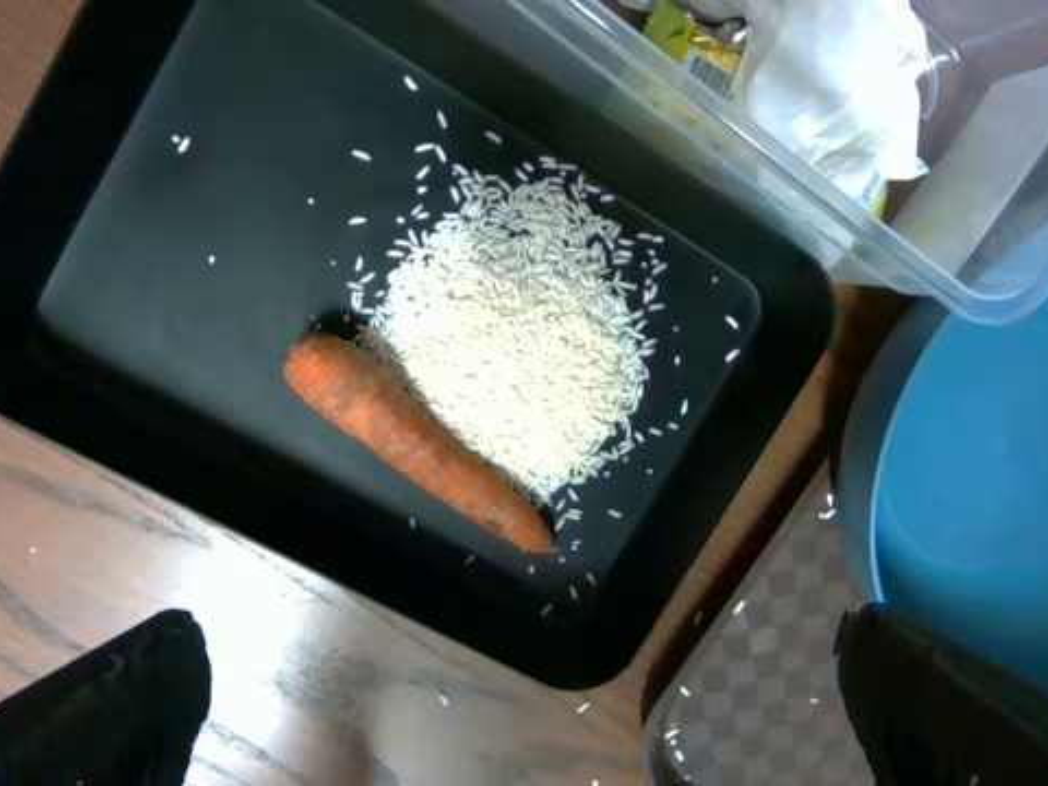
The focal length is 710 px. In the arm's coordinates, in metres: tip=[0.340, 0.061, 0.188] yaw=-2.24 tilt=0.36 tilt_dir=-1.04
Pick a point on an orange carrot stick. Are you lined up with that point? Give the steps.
Orange carrot stick: at (346, 385)
Spot straight below the gripper: (450, 420)
Error right in the picture ≈ -0.037 m
Error up in the picture ≈ 0.016 m
Picture right, in the arm's axes = (cos(yaw), sin(yaw)) = (cos(-2.24), sin(-2.24)) = (-0.620, -0.784)
Picture up, in the arm's axes = (-sin(yaw), cos(yaw)) = (0.784, -0.620)
Move = error right × picture right + error up × picture up = -0.037 × (-0.620, -0.784) + 0.016 × (0.784, -0.620) = (0.035, 0.019) m
New position = tip + move = (0.340, 0.061) + (0.035, 0.019) = (0.375, 0.080) m
Length of the move = √(0.035² + 0.019²) = 0.040 m
Lined up (within 0.02 m)? 0.040 ≥ 0.02, so no
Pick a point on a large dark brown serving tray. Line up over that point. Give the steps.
Large dark brown serving tray: at (108, 337)
Spot straight below the gripper: (450, 420)
Error right in the picture ≈ -0.129 m
Error up in the picture ≈ 0.031 m
Picture right, in the arm's axes = (cos(yaw), sin(yaw)) = (cos(-2.24), sin(-2.24)) = (-0.620, -0.784)
Picture up, in the arm's axes = (-sin(yaw), cos(yaw)) = (0.784, -0.620)
Move = error right × picture right + error up × picture up = -0.129 × (-0.620, -0.784) + 0.031 × (0.784, -0.620) = (0.104, 0.082) m
New position = tip + move = (0.340, 0.061) + (0.104, 0.082) = (0.444, 0.143) m
Length of the move = √(0.104² + 0.082²) = 0.132 m
Lined up to begin with (within 0.02 m)? 0.132 ≥ 0.02, so no
